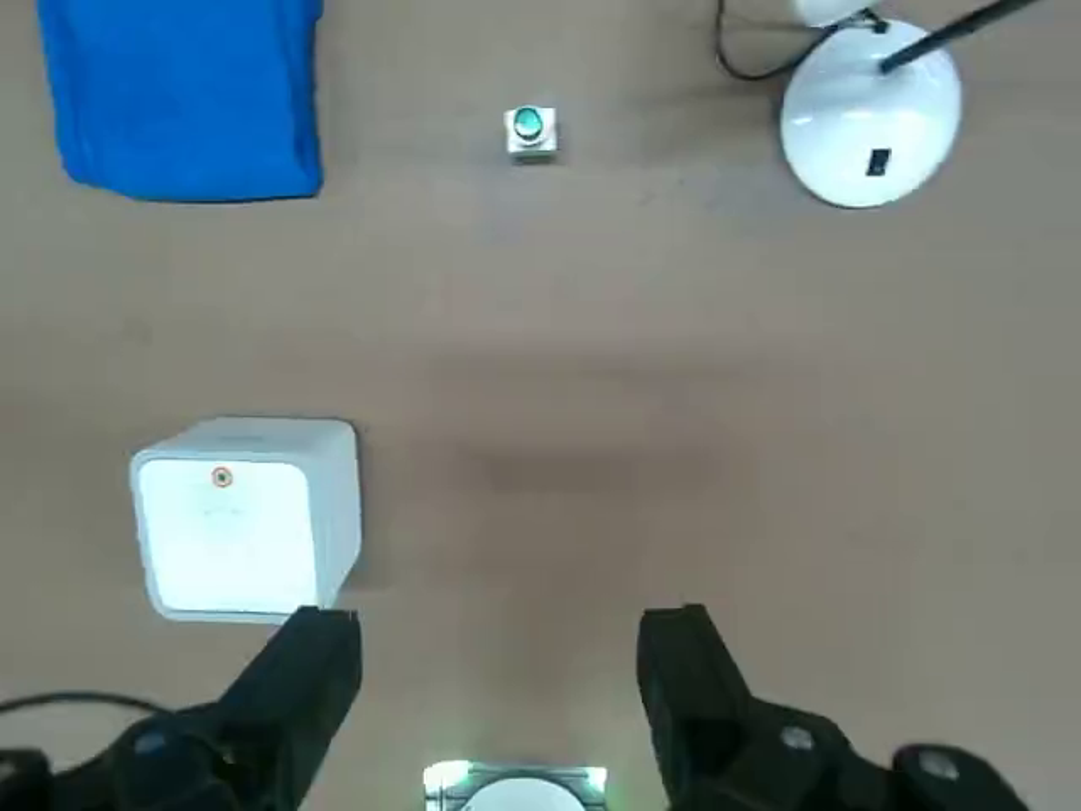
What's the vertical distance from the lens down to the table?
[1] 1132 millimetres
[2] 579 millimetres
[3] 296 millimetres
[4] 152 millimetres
2
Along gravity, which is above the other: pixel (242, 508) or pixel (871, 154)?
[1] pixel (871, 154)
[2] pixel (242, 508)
2
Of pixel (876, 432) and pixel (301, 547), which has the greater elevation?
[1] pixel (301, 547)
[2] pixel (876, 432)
1
